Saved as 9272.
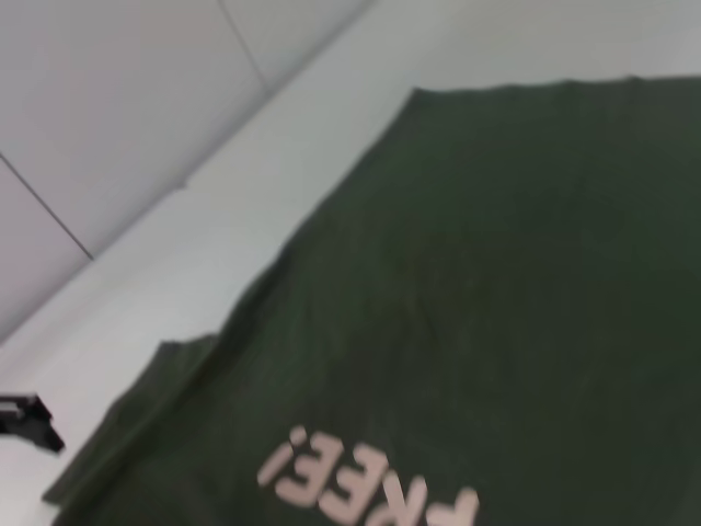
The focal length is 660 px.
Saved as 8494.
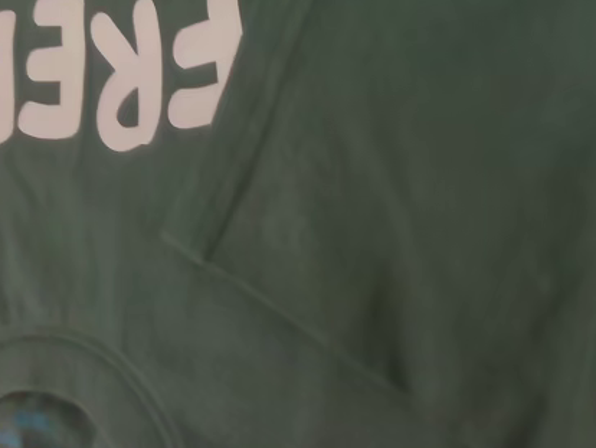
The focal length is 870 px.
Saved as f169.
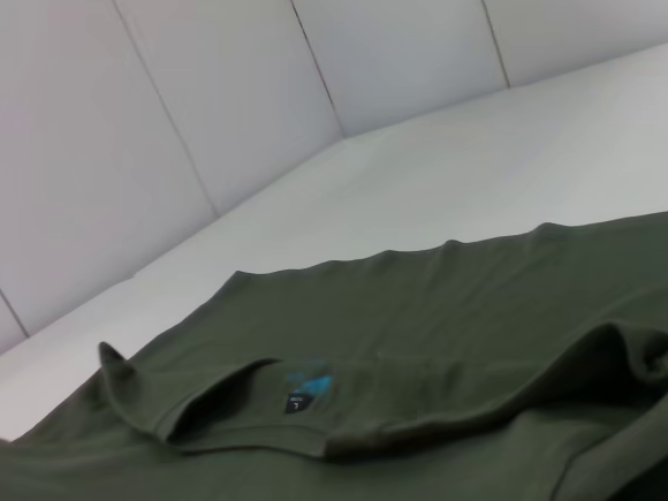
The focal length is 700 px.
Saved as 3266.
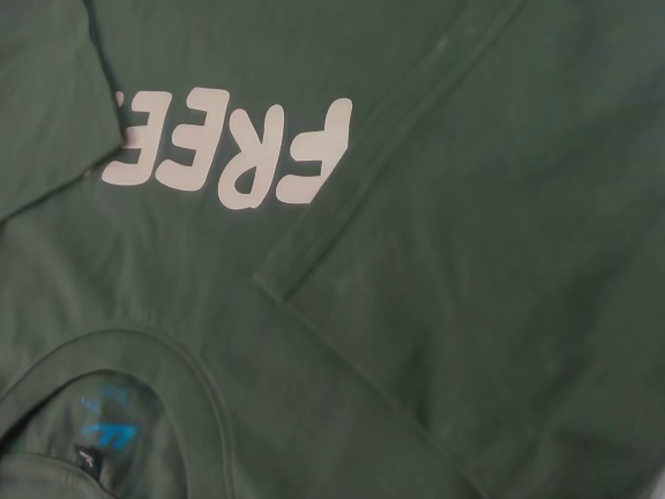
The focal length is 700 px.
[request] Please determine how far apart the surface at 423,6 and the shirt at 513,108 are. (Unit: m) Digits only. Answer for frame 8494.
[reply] 0.041
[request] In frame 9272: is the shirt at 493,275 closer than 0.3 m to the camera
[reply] No.
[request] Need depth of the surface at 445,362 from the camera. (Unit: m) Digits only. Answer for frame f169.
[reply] 0.408
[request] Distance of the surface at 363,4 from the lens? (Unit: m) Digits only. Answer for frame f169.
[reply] 1.286
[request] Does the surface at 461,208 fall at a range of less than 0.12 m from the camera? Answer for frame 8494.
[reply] No.
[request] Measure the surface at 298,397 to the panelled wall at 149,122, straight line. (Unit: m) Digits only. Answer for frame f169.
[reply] 0.804
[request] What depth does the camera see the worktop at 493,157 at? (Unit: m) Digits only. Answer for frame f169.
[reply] 0.834
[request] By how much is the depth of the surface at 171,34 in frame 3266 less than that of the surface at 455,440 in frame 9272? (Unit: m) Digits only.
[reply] 0.067
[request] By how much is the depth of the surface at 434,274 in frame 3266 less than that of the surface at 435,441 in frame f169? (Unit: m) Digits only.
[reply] 0.087
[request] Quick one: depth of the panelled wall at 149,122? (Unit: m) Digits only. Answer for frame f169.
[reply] 1.139
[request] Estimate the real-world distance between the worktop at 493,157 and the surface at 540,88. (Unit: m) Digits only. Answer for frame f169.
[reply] 0.339
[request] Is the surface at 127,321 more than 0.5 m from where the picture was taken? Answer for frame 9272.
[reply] Yes.
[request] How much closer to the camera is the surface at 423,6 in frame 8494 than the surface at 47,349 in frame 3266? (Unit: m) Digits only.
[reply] 0.120
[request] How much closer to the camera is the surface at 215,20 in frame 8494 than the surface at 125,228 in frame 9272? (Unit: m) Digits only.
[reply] 0.673
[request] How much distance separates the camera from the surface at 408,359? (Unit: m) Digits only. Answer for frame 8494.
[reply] 0.231
